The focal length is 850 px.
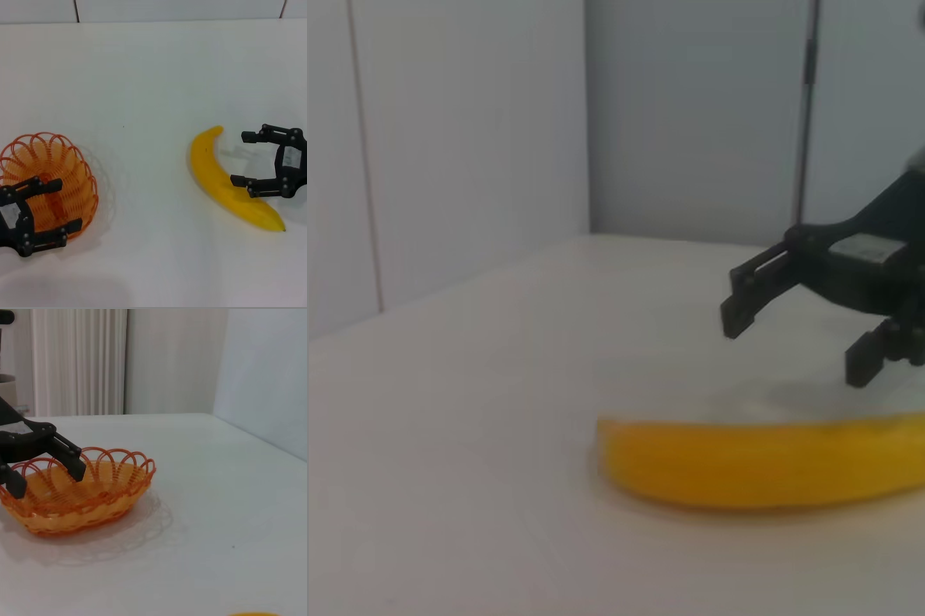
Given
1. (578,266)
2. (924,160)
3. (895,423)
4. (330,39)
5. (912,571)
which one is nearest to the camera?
(912,571)

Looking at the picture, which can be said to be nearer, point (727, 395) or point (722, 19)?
point (727, 395)

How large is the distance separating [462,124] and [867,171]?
1.341ft

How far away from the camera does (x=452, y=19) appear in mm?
739

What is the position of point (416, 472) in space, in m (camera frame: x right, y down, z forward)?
(-0.103, 0.084, 0.434)

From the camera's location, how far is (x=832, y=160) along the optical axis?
889 mm

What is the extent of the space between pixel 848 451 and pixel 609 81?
2.215 ft

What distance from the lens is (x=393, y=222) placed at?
700mm

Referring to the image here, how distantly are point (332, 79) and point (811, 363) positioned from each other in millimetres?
397

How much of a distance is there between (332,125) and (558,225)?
0.36 metres

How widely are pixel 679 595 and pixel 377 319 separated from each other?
42.9 centimetres

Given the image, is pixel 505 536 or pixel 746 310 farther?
pixel 746 310

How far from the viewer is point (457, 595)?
33.3 cm

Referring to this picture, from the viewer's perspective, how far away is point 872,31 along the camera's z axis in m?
0.84

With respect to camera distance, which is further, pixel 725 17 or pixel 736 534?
pixel 725 17

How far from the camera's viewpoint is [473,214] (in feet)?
2.63

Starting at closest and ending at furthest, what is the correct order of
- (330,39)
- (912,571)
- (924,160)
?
1. (912,571)
2. (924,160)
3. (330,39)

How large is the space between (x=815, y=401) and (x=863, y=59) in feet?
1.52

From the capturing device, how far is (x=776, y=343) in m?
0.62

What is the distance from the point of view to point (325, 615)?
32.3cm

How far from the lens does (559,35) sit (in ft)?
2.97

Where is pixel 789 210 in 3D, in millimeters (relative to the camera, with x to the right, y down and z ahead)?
(185, -104, 922)

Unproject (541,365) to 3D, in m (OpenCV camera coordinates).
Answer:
(-0.052, 0.039, 0.581)
